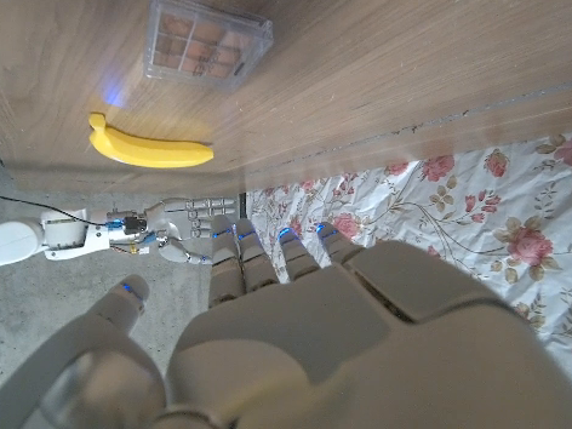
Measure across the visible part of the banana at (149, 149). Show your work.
Real size ≈ 14.2 cm
Endpoints: (92, 132), (199, 164)
Size in the image = √((199 - 92)² + (164 - 132)²) = 112 px
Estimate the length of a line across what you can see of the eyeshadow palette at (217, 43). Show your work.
Real size ≈ 7.4 cm
Endpoints: (147, 33), (265, 51)
Size in the image = √((265 - 147)² + (51 - 33)²) = 119 px
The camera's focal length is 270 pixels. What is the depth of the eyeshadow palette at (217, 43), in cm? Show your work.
Depth = focal length × real size / size in the image = 270 × 7.4 / 119 = 16.8 cm
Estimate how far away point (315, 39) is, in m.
0.19
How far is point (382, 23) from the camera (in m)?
0.17
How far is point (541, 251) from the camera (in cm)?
45.7
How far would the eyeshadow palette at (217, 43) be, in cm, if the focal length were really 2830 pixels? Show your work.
Depth = focal length × real size / size in the image = 2830 × 7.4 / 119 = 176.0 cm
